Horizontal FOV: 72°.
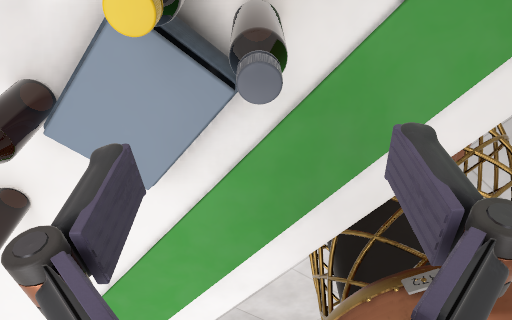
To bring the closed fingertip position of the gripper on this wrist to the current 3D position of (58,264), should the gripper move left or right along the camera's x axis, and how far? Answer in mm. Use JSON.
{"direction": "left", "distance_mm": 51}

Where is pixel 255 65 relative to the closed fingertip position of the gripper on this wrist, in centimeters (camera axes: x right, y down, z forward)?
(-0.2, -4.2, 2.2)

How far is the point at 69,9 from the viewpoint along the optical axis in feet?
0.763

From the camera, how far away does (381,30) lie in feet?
0.782

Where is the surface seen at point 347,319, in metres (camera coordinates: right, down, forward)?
(0.109, 0.189, 0.420)

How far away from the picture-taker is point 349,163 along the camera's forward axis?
307 mm

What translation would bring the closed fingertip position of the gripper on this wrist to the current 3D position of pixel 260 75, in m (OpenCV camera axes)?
(0.000, -0.038, 0.025)

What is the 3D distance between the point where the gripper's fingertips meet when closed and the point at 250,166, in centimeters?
17.1

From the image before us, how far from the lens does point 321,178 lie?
0.316 metres

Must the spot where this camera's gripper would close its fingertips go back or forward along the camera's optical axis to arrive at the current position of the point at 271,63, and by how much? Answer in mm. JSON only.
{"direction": "forward", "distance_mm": 23}

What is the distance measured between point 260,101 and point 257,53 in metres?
0.022

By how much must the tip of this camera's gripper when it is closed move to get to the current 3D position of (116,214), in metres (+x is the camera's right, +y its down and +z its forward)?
(-0.048, 0.018, -0.020)

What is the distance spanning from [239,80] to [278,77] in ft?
0.059

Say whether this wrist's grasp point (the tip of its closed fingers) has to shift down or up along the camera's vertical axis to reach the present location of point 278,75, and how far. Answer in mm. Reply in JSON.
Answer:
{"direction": "up", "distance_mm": 38}

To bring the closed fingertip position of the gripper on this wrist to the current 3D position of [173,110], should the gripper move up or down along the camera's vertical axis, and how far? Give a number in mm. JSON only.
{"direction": "up", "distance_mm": 33}

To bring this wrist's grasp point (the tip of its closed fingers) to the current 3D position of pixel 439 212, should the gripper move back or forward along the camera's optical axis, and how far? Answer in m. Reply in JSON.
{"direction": "back", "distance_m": 0.039}

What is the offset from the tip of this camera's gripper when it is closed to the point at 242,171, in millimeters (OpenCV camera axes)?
(-14, 10, 174)

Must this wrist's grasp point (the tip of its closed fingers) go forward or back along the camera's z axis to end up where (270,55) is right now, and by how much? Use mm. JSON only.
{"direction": "forward", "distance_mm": 32}

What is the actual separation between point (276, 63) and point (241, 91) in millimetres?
21

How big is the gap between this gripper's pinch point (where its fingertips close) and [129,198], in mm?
51
